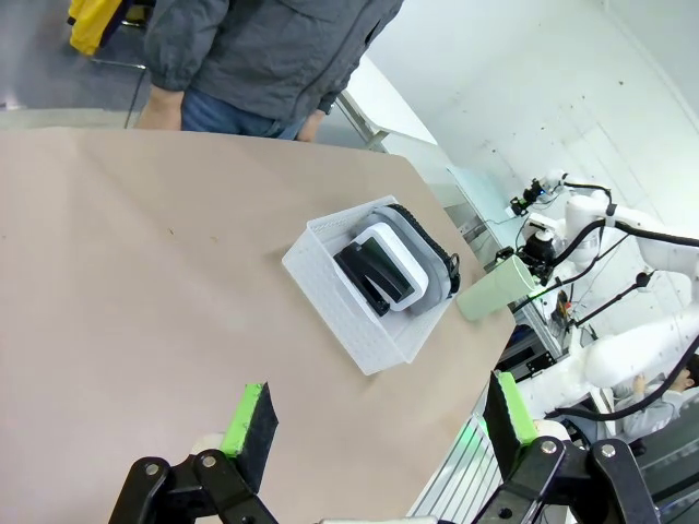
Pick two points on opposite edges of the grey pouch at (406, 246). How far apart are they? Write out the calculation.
Actual size: about 18.5 cm
Opposite edges: (377, 207), (445, 299)
Apparent size = sqrt((445 - 377)^2 + (299 - 207)^2) = 114 px
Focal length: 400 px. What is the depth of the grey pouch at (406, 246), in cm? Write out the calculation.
Depth = focal length * actual size / apparent size = 400 * 18.5 / 114 = 64.9 cm
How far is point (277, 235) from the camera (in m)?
0.55
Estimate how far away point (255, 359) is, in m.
0.41
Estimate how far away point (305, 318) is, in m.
0.49
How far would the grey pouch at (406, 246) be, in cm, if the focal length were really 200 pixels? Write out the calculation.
Depth = focal length * actual size / apparent size = 200 * 18.5 / 114 = 32.5 cm
